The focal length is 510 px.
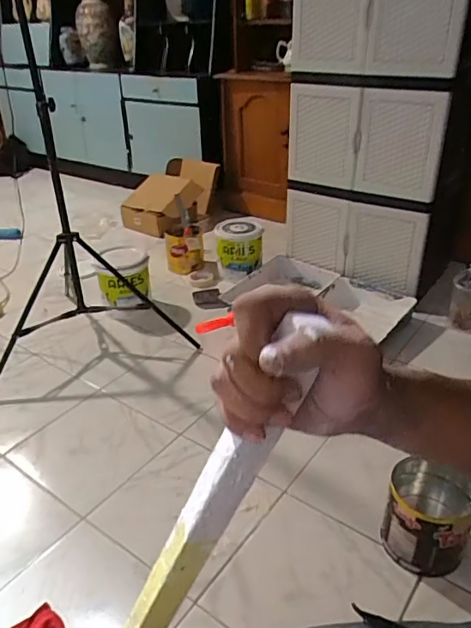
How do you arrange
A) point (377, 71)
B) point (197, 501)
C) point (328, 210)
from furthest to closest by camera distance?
point (328, 210)
point (377, 71)
point (197, 501)

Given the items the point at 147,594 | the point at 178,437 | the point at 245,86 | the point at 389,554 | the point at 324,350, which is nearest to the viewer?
the point at 324,350

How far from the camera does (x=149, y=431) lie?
49.37 inches

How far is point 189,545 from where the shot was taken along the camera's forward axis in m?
0.37

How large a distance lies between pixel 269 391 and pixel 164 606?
0.712ft

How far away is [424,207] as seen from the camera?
1644 mm

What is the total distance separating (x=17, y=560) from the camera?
995mm

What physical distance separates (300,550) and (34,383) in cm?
88.4

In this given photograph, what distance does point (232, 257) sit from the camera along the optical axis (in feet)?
6.29

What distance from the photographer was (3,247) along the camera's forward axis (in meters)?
2.26

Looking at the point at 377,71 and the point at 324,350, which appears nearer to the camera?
the point at 324,350

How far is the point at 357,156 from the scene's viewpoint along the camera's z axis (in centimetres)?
170.1

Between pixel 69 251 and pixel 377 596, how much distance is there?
1.19 m

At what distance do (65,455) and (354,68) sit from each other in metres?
1.47

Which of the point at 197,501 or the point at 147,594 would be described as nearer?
the point at 197,501

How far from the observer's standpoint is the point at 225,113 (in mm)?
2423

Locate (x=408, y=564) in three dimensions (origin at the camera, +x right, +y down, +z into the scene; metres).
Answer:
(0.318, 0.459, 0.942)

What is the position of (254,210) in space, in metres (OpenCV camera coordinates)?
(0.097, -0.531, 2.642)

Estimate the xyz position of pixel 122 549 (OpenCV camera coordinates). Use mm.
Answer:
(-215, 447, 969)

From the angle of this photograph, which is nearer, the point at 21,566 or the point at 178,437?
the point at 21,566

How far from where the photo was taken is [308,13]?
5.412 feet

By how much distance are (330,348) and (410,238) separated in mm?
1566

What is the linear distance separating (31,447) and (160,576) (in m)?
0.98
